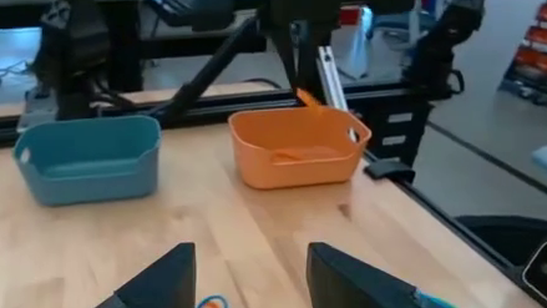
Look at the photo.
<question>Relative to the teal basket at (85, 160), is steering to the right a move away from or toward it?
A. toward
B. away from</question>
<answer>B.</answer>
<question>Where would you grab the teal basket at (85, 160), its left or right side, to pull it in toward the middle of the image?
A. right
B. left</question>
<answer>A.</answer>
